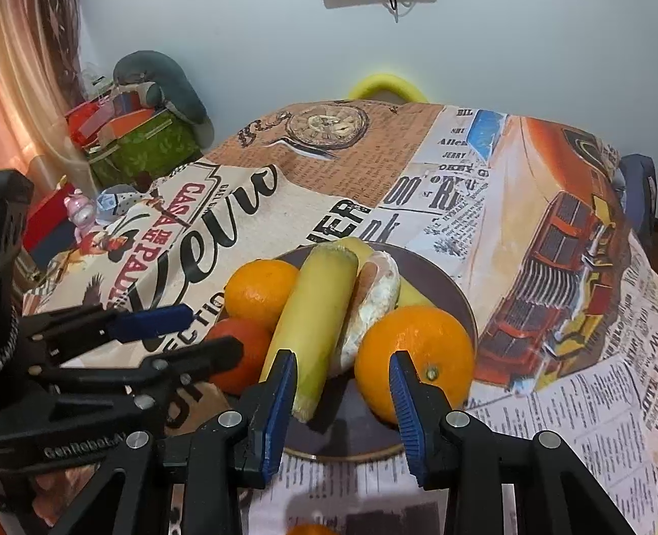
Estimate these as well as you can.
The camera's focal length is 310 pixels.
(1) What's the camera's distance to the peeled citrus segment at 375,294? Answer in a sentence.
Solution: It's roughly 0.200 m from the lens.
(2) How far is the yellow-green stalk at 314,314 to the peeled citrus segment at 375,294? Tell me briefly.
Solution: Best guess: 0.044 m.
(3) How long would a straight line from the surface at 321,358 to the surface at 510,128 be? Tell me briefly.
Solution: ~0.425 m
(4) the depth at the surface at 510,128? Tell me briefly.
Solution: Looks like 0.372 m.
